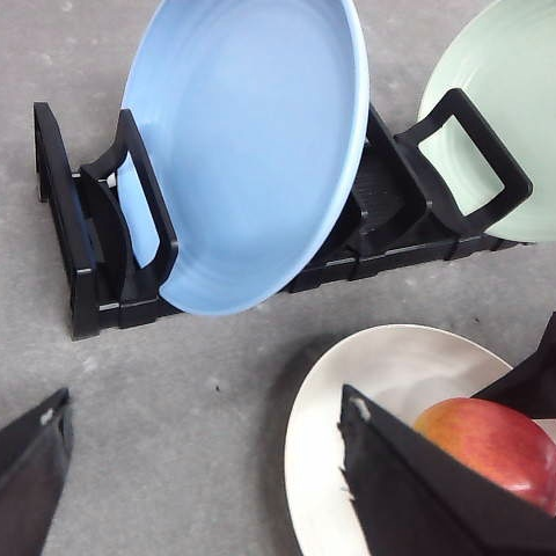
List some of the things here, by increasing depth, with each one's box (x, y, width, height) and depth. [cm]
1. light blue plate: [118, 0, 250, 315]; 30.2 cm
2. white plate: [285, 325, 226, 231]; 36.7 cm
3. black dish rack: [34, 89, 499, 250]; 38.1 cm

